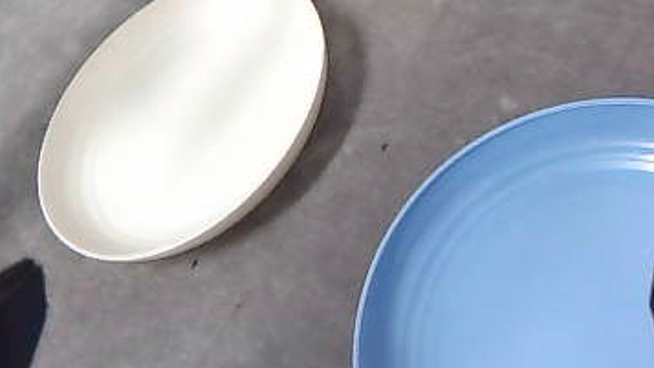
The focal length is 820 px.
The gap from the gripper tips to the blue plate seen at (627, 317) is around 23.8 centimetres.
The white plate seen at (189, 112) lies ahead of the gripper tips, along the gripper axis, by 36.8 centimetres.
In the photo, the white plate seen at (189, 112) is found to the left of the gripper.
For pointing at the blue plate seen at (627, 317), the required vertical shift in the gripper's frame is down.
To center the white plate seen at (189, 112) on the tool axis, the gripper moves 9.8 centimetres left and 12.9 centimetres down.
